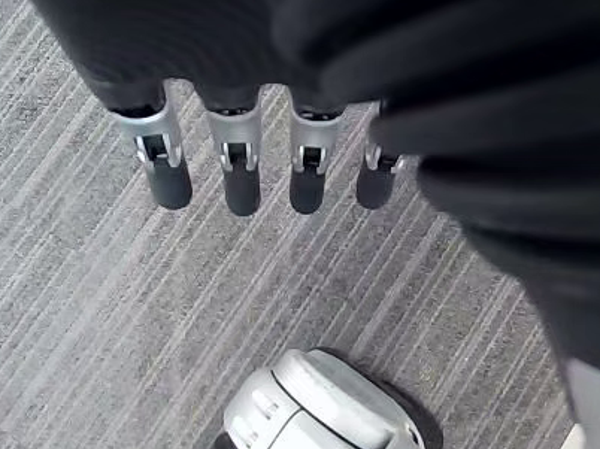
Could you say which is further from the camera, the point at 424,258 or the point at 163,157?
the point at 424,258

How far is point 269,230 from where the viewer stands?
505 millimetres

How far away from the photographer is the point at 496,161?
6.9 centimetres

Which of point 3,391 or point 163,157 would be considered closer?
point 163,157

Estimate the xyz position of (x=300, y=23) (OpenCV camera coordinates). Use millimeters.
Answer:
(0, -31, 69)

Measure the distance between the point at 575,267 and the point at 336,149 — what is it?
1.473 ft

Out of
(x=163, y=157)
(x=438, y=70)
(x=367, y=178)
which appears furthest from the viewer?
(x=367, y=178)

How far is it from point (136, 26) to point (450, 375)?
49.4cm

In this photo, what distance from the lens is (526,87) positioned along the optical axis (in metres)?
0.06

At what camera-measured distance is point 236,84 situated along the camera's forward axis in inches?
3.64

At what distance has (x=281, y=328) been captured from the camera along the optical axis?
0.50m

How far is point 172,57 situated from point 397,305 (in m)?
0.45

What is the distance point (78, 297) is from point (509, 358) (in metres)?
0.47

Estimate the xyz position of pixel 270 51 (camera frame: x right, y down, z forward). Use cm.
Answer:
(-0.5, -3.1, 8.1)

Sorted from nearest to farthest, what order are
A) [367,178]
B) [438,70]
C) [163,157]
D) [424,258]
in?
[438,70] → [163,157] → [367,178] → [424,258]

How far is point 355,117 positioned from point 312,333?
24.9 centimetres

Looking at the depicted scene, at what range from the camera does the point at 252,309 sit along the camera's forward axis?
50.1 centimetres

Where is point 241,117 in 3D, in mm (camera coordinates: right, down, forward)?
(-18, -34, 142)

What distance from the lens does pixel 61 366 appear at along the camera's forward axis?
506 mm

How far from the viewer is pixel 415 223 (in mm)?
499

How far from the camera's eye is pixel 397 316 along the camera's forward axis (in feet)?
1.62

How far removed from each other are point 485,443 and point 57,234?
0.52 metres

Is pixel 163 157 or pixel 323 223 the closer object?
pixel 163 157
